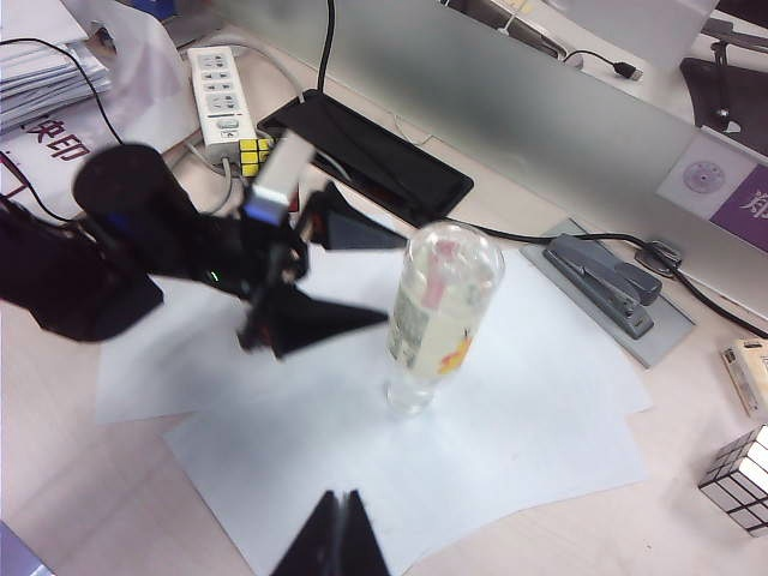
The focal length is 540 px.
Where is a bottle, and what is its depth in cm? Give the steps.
Location: (438, 317)
Opposite edges: (393, 307), (478, 327)
Span in the image = √((478 − 393)² + (327 − 307)²) = 87 px
Physical span ≈ 5.9 cm
Distance from the camera = focal length × physical span ÷ span in the image = 540 × 5.9 ÷ 87 = 36.6 cm
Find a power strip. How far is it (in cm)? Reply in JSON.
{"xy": [222, 84], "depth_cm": 66.3}
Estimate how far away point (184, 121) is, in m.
0.630
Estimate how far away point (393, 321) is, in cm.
38.8
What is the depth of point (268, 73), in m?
0.748
